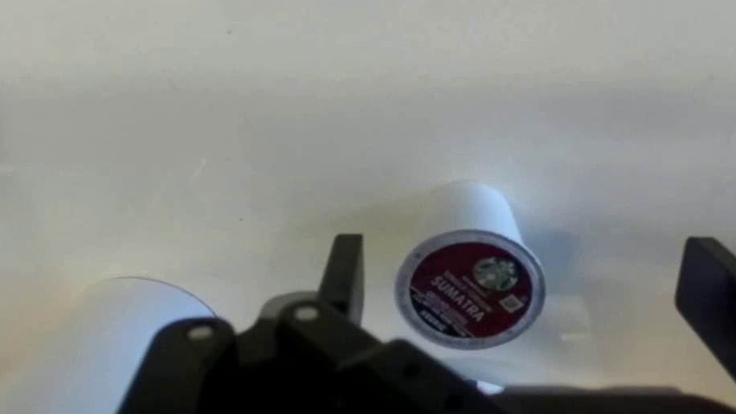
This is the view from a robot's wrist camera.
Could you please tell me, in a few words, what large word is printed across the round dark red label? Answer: The word "SUMATRA"
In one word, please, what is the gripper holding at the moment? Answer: Nothing
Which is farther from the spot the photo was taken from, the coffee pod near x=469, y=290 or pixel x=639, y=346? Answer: Pixel x=639, y=346, it's more distant.
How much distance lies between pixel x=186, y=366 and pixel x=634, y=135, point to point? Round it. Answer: Estimated: 17 centimetres.
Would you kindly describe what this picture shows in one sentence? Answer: A coffee pod with a dark red lid lies on its side on a white surface between the black jaws of a gripper, with a plain white rounded object partly in view at the lower left.
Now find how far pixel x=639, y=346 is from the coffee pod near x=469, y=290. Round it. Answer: Roughly 11 centimetres in a straight line.
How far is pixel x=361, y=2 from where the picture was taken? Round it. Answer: 19 centimetres or so.
